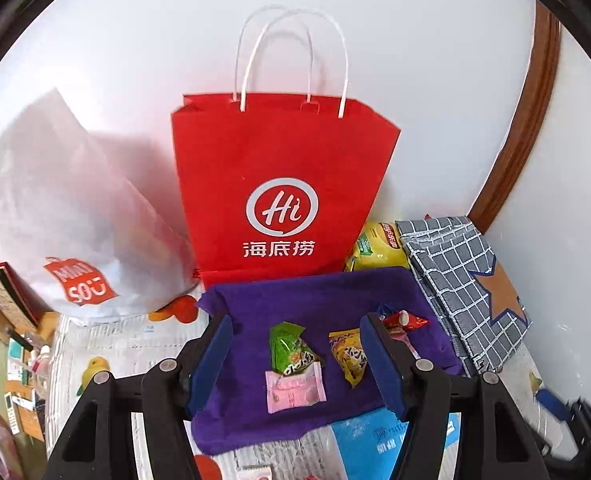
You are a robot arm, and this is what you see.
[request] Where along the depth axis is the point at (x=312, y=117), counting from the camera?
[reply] 0.207 metres
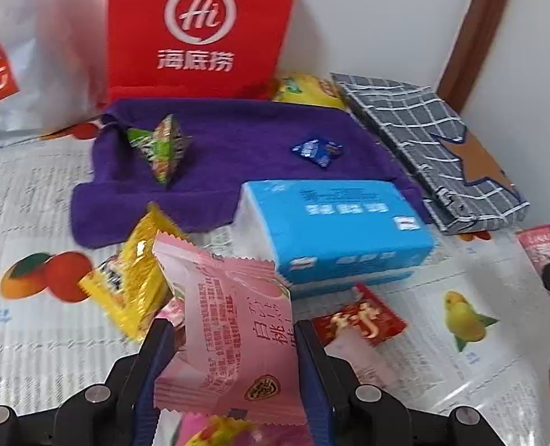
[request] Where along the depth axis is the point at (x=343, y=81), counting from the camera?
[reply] 0.545 metres
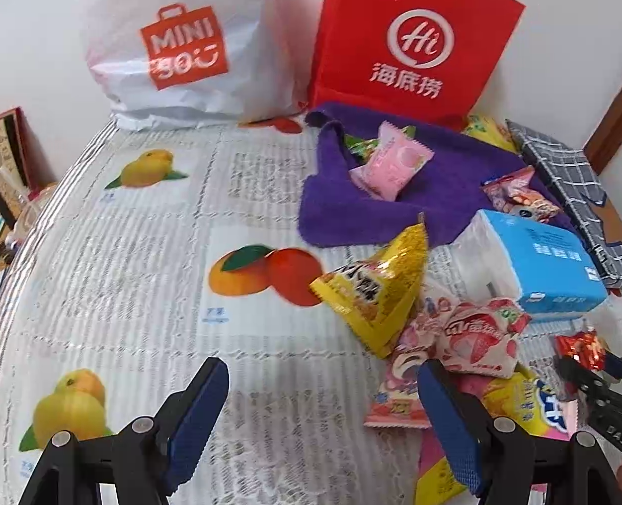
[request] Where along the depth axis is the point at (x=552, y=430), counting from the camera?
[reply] 0.096 metres
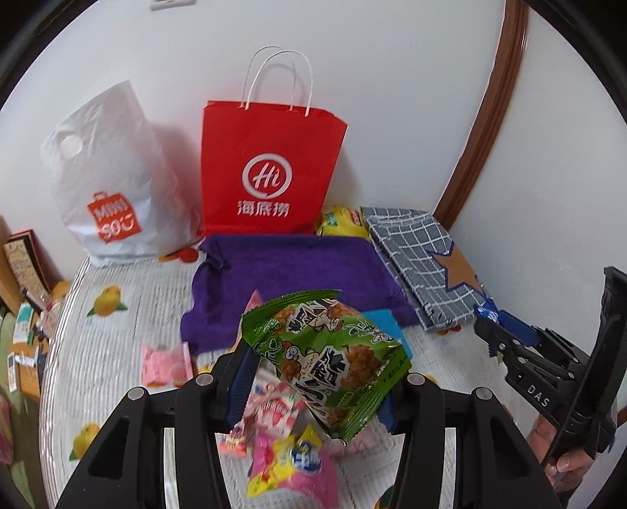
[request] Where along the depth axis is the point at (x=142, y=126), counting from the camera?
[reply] 0.245 metres
